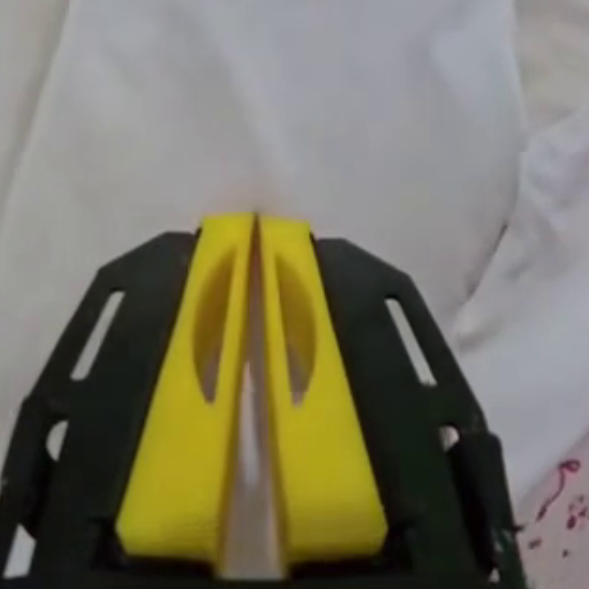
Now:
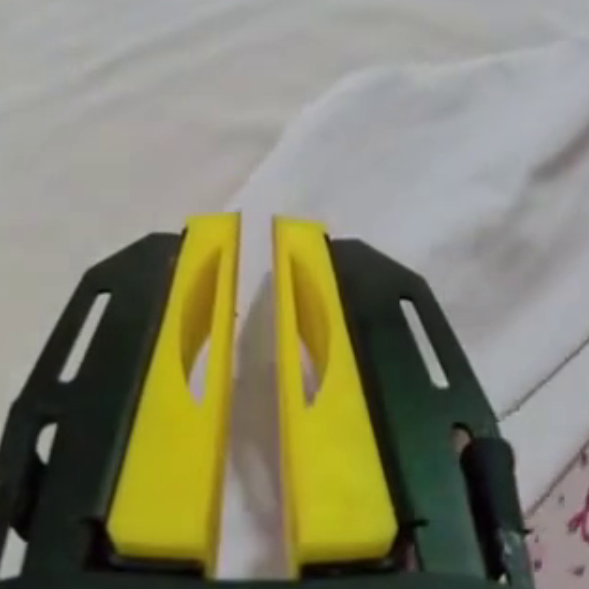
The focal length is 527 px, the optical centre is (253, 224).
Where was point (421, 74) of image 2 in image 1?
out of view
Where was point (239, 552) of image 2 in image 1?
hidden
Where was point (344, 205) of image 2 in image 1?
[518, 44]
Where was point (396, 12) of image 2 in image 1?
out of view
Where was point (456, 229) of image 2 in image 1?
out of view
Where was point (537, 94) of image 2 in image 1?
out of view
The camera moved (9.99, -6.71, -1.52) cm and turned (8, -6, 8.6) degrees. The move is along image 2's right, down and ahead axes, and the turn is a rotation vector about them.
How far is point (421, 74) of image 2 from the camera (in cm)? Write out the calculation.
In image 1: out of view, so can't triangulate
Depth by eye: about 28.0 cm
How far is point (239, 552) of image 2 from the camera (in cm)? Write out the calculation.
In image 1: hidden, so can't triangulate
Depth by eye: about 19.6 cm
